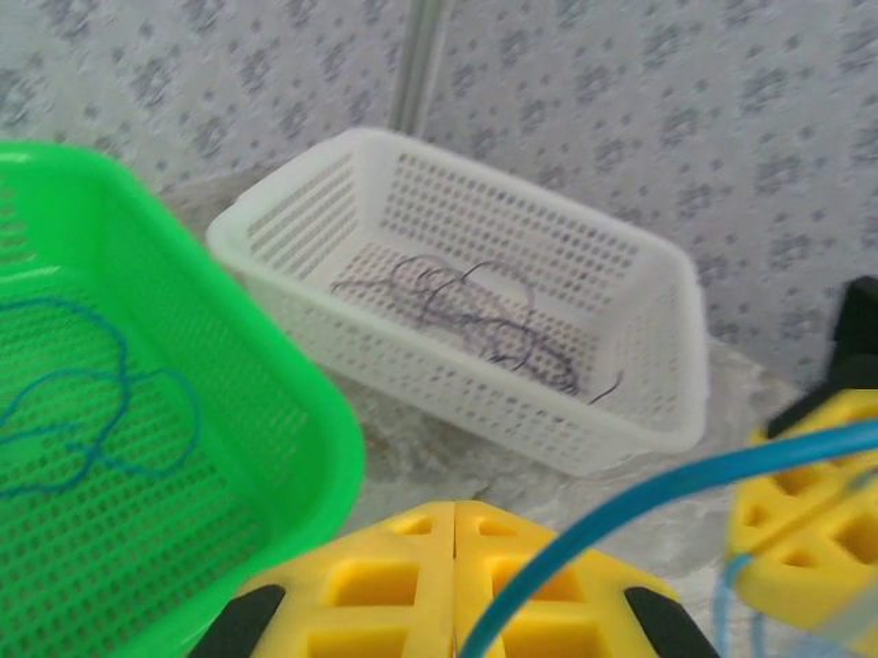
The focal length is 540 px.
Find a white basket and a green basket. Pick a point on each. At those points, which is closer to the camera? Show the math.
White basket: at (371, 199), depth ≈ 54.6 cm
Green basket: at (120, 562), depth ≈ 28.8 cm
Depths: 28.8 < 54.6
Answer: green basket
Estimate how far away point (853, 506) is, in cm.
12.4
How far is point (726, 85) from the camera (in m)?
0.56
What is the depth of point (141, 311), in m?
0.39
